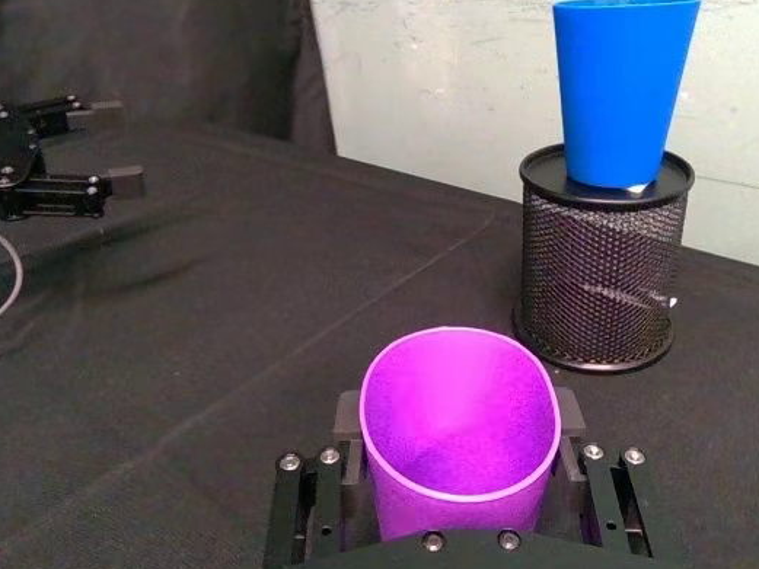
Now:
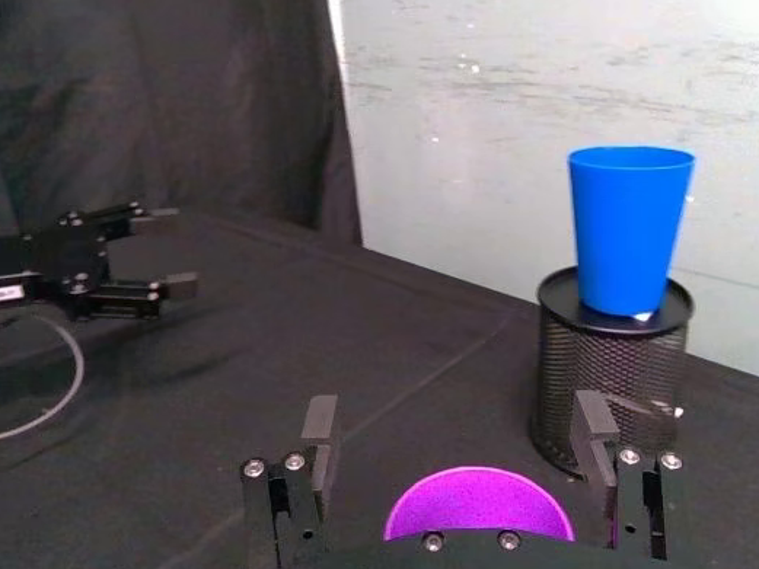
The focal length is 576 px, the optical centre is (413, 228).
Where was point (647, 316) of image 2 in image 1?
[641, 188]
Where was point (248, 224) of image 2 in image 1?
[216, 138]
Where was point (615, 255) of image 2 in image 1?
[608, 116]
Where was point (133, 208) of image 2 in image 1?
[70, 102]
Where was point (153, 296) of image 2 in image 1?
[92, 190]
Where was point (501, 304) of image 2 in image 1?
[484, 205]
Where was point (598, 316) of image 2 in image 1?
[586, 189]
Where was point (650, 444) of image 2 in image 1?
[643, 330]
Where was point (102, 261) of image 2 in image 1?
[33, 153]
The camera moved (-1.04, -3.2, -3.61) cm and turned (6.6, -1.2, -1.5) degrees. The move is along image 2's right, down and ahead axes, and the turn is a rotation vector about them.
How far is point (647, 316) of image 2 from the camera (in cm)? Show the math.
Match in image 1: (641, 188)
Lens distortion: small
Corrected for the turn = (641, 188) rotated by (-6.6, 1.2, 1.5) degrees = (655, 261)
Shift in y = 261 - 316 = -55 px
Pixels from centre = 261 - 228 = 33 px
Depth = (focal length · move down - pixels from centre · move ahead) / shift = (576 · (-3.2) - 33 · (-3.61)) / (-55) = (-1843.2 - (-119.13)) / (-55) = -1724.07 / (-55) = 31.3 cm
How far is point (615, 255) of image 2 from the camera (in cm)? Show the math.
Match in image 1: (608, 116)
Lens distortion: small
Corrected for the turn = (608, 116) rotated by (-6.6, 1.2, 1.5) degrees = (620, 188)
Shift in y = 188 - 255 = -67 px
Pixels from centre = 188 - 228 = -40 px
Depth = (focal length · move down - pixels from centre · move ahead) / shift = (576 · (-3.2) - (-40) · (-3.61)) / (-67) = (-1843.2 - 144.4) / (-67) = -1987.6 / (-67) = 29.7 cm
